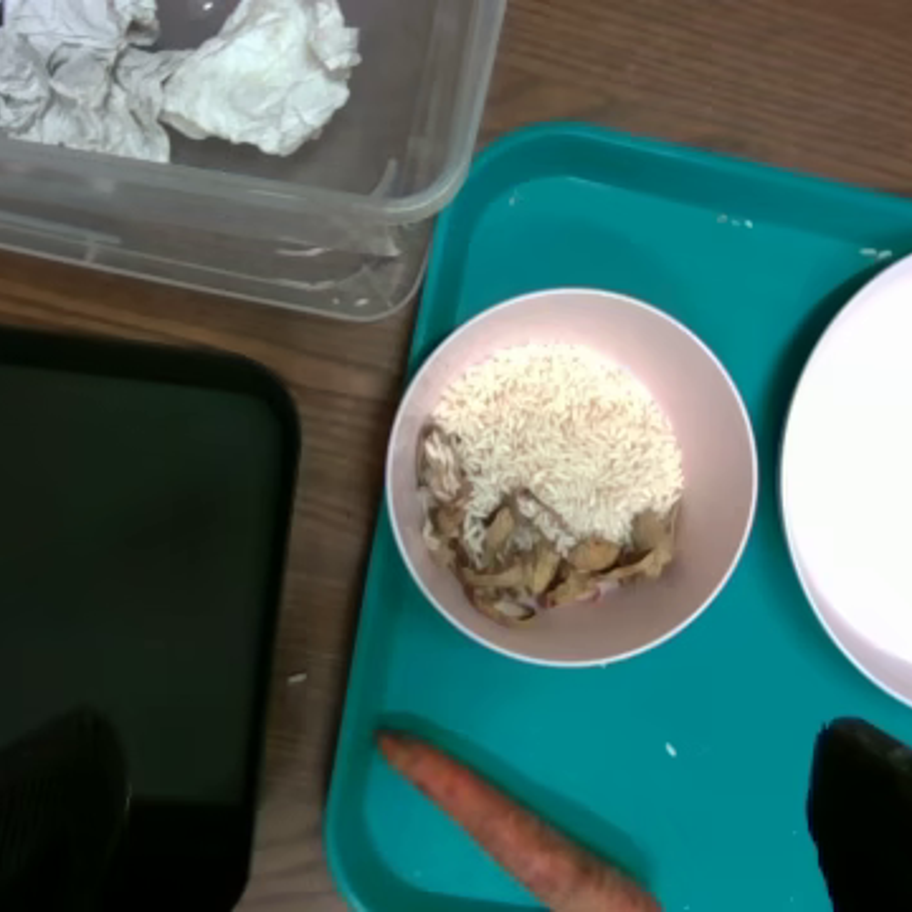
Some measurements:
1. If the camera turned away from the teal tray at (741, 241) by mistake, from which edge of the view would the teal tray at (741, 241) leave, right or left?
Right.
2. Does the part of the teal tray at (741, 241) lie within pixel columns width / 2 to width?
Yes.
